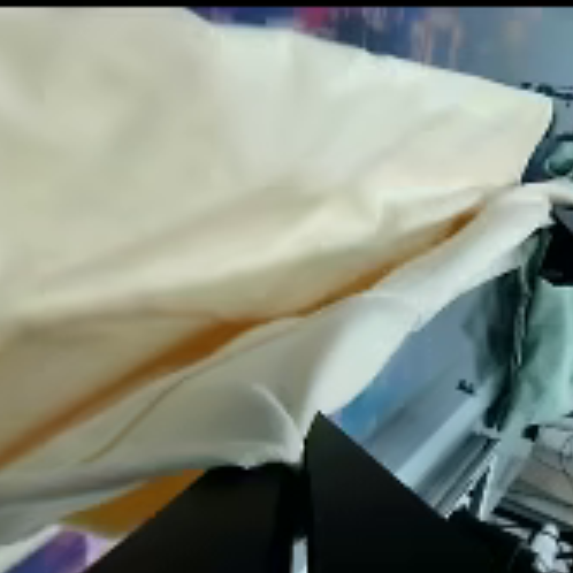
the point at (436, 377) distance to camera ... 0.706 metres
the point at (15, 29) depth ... 0.232 metres
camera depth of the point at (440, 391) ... 0.728 metres
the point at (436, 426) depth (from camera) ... 0.744 metres
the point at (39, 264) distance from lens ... 0.260 metres
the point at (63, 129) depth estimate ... 0.255 metres
